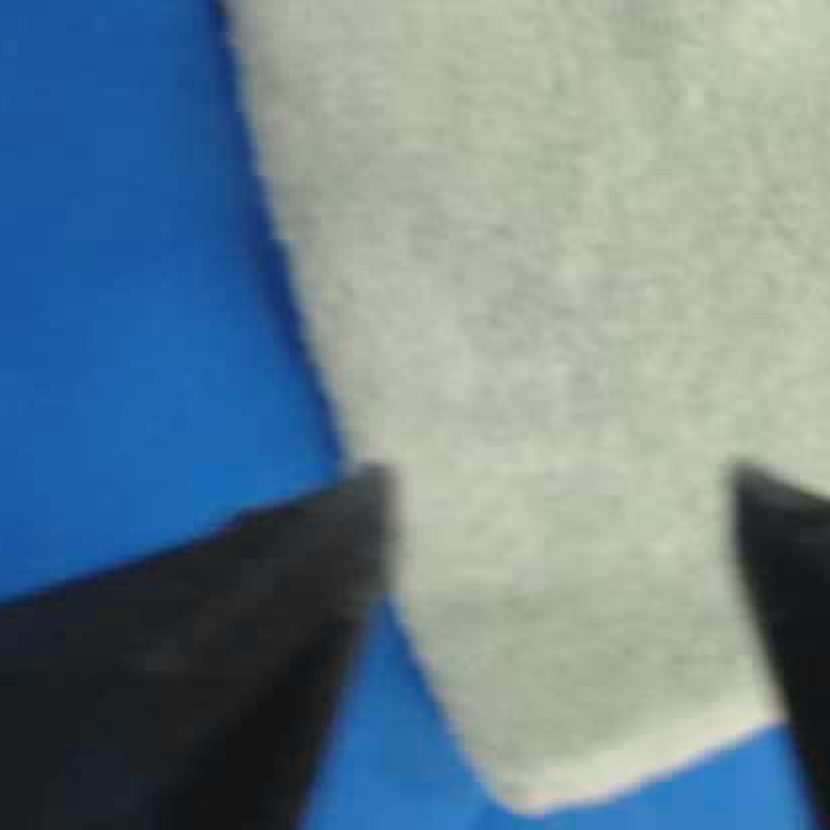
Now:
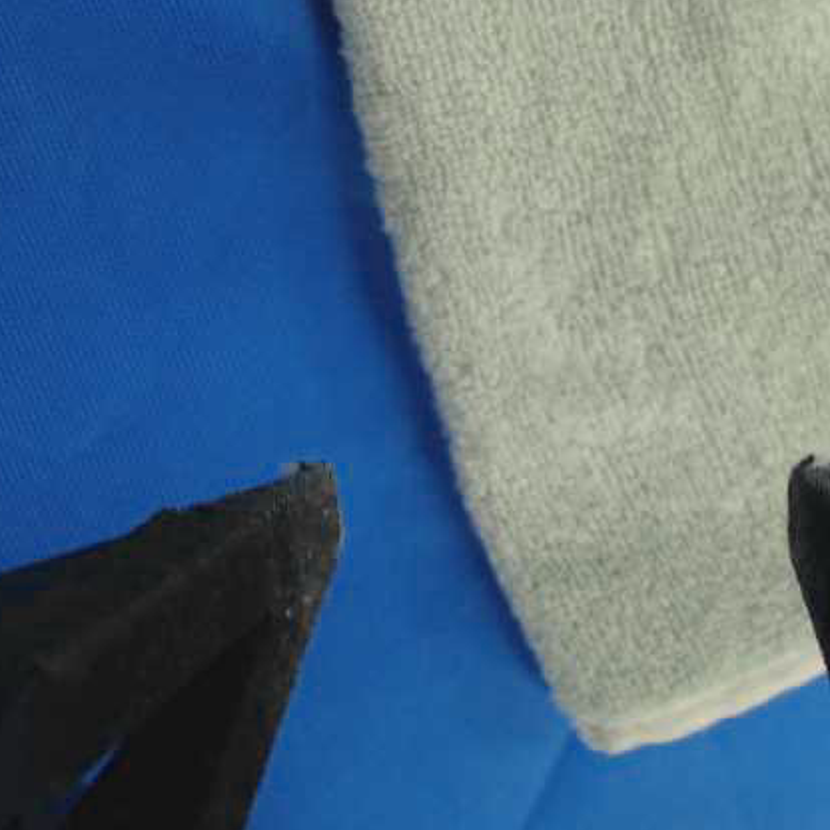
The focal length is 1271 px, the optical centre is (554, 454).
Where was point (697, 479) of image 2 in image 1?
[625, 522]
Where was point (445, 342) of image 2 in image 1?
[347, 364]
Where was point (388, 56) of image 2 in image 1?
[281, 46]
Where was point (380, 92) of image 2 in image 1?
[272, 86]
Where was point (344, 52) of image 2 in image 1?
[232, 41]
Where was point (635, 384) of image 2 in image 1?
[558, 415]
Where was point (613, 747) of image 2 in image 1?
[530, 805]
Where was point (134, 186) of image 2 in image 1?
[6, 183]
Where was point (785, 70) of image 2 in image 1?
[735, 71]
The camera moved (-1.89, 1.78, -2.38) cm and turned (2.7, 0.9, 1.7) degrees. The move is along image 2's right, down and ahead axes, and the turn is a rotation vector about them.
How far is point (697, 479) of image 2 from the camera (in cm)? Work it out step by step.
Same point in image 1: (625, 522)
Lens distortion: small
Without the rotation = (625, 522) rotated by (-2.7, -0.9, -1.7) degrees = (608, 580)
Shift in y = 580 - 479 = 101 px
Pixels from centre = 580 - 454 = 126 px
Depth = (focal length * move down - pixels from centre * move ahead) / shift = (1271 * 1.78 - 126 * (-2.38)) / 101 = (2262.38 - (-299.88)) / 101 = 2562.26 / 101 = 25.4 cm
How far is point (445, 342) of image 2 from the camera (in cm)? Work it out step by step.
Same point in image 1: (347, 364)
Lens distortion: small
Without the rotation = (347, 364) rotated by (-2.7, -0.9, -1.7) degrees = (325, 430)
Shift in x = 325 - 445 = -120 px
Pixels from centre = 325 - 554 = -229 px
Depth = (focal length * move right - pixels from centre * move ahead) / shift = (1271 * (-1.89) - (-229) * (-2.38)) / (-120) = (-2402.19 - 545.02) / (-120) = -2947.21 / (-120) = 24.6 cm
